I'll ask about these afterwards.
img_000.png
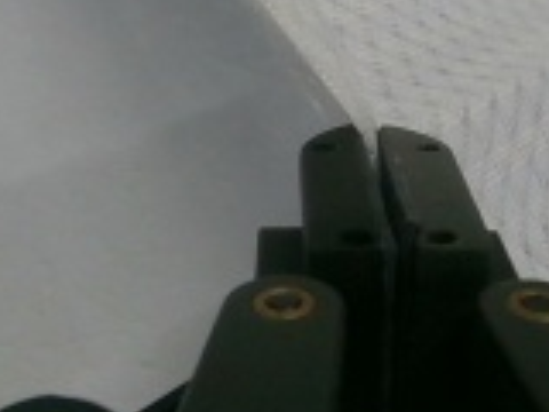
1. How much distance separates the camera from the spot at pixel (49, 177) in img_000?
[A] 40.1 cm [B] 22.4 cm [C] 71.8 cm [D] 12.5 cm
D
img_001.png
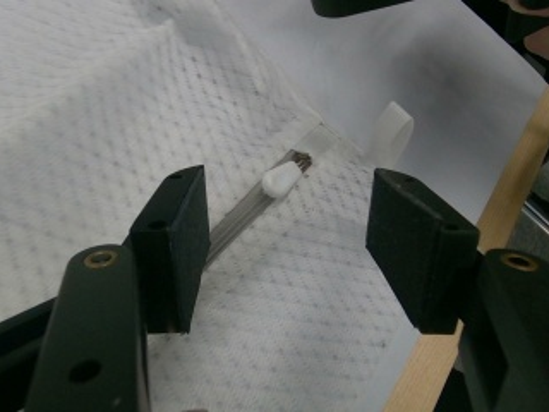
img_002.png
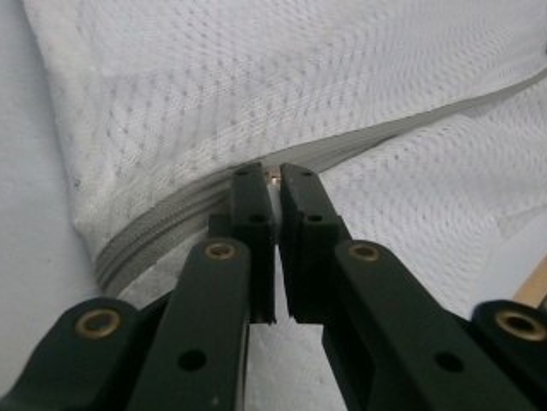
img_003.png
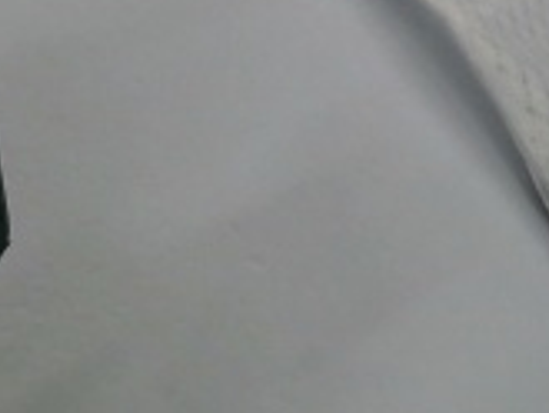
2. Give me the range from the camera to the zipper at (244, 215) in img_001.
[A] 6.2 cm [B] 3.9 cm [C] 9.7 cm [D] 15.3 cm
D
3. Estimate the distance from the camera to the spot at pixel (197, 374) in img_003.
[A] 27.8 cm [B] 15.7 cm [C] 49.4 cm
B
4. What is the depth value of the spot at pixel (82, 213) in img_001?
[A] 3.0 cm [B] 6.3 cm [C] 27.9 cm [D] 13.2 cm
D
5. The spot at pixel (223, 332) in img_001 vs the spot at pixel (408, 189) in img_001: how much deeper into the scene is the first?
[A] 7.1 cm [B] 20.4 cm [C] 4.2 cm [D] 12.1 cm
C
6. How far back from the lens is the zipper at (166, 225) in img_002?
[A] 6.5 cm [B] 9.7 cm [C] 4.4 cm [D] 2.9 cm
B
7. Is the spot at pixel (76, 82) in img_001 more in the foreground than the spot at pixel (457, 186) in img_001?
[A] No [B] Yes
B
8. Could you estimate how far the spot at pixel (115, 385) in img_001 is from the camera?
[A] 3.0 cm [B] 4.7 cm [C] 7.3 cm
B
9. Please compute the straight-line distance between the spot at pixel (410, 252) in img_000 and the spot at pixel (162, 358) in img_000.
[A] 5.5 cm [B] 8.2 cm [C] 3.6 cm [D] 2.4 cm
A
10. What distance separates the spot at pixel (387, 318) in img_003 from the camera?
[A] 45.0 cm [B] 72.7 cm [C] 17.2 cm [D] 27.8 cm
C
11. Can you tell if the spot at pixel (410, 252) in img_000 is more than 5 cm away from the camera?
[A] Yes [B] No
A
